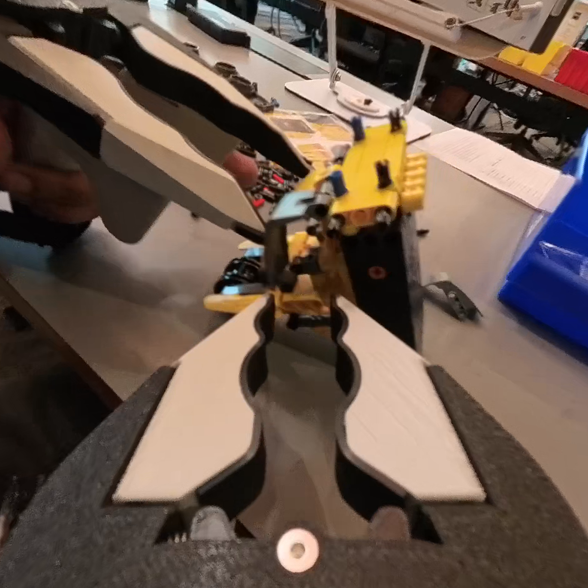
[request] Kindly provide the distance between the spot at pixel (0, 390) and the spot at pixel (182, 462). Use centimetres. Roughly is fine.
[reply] About 34 centimetres, straight-line.
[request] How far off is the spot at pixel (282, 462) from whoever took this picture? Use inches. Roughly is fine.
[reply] Maybe 6 inches.
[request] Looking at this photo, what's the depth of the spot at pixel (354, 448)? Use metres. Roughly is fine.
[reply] Approximately 0.07 metres.
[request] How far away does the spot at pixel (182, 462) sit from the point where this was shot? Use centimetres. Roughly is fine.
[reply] The camera is 7 centimetres from the spot at pixel (182, 462).
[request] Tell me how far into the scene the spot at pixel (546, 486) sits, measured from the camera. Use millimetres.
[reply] Estimated at 60 millimetres.
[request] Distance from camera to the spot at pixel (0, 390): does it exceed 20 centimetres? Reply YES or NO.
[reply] YES.
